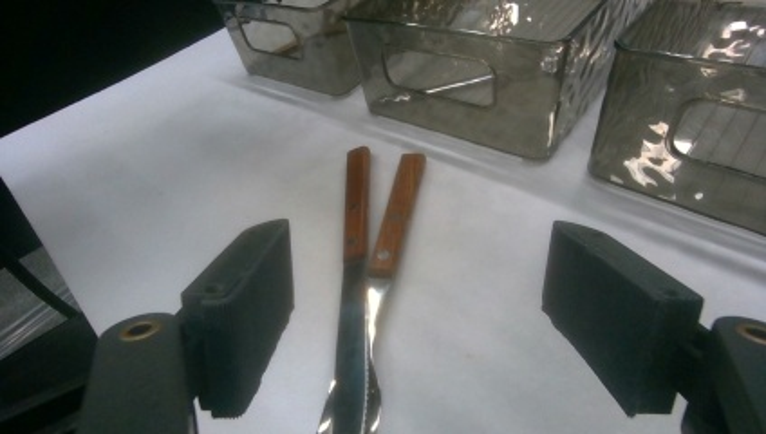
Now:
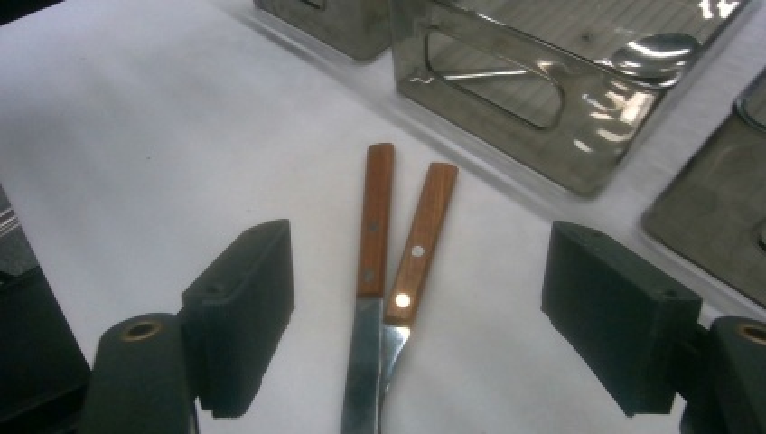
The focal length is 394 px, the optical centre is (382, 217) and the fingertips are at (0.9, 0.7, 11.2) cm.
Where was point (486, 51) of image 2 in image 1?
[430, 52]
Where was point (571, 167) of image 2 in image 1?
[521, 139]
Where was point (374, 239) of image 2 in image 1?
[356, 215]
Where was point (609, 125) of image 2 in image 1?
[537, 91]
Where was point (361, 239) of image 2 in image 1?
[344, 217]
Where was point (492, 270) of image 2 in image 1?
[463, 228]
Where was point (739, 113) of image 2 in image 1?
[621, 46]
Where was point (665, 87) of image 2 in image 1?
[566, 40]
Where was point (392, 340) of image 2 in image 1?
[375, 292]
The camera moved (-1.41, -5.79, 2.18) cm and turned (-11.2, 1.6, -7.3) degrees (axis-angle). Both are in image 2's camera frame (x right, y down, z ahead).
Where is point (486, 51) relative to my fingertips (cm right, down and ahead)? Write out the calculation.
Match in image 1: (430, 52)
Lens distortion: small
With the camera's turn undone = (430, 52) rotated by (11.2, -1.6, 7.3) degrees = (451, -39)
Disparity in y = -39 − 51 = -90 px
Pixels from centre = -39 − 217 = -256 px
Depth = (focal length × move down − pixels from centre × move ahead) ÷ disparity = (394 × (-5.79) − (-256) × 2.18) ÷ (-90) = (-2281.26 − (-558.08)) ÷ (-90) = -1723.18 ÷ (-90) = 19.1 cm
Right of the camera = (x − centre x) × depth ÷ focal length = (486 − 382) × 19.1 ÷ 394 = 5.0 cm
Down from the camera = (y − centre y) × depth ÷ focal length = (51 − 217) × 19.1 ÷ 394 = -8.0 cm
Offset = (right, down, depth) − fingertips = (5.0, -8.0, 19.1) − (0.9, 0.7, 11.2) = (4.1, -8.7, 7.9) cm
If I closed now, would that point be between the fingertips? no
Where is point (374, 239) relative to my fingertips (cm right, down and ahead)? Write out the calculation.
Match in image 1: (356, 215)
Lens distortion: small
With the camera's turn undone = (356, 215) rotated by (11.2, -1.6, 7.3) degrees = (350, 133)
Disparity in y = 133 − 239 = -106 px
Pixels from centre = 133 − 217 = -84 px
Depth = (focal length × move down − pixels from centre × move ahead) ÷ disparity = (394 × (-5.79) − (-84) × 2.18) ÷ (-106) = (-2281.26 − (-183.12)) ÷ (-106) = -2098.14 ÷ (-106) = 19.8 cm
Right of the camera = (x − centre x) × depth ÷ focal length = (374 − 382) × 19.8 ÷ 394 = -0.4 cm
Down from the camera = (y − centre y) × depth ÷ focal length = (239 − 217) × 19.8 ÷ 394 = 1.1 cm
Offset = (right, down, depth) − fingertips = (-0.4, 1.1, 19.8) − (0.9, 0.7, 11.2) = (-1.3, 0.4, 8.6) cm
If I closed now, would that point be between the fingertips? no
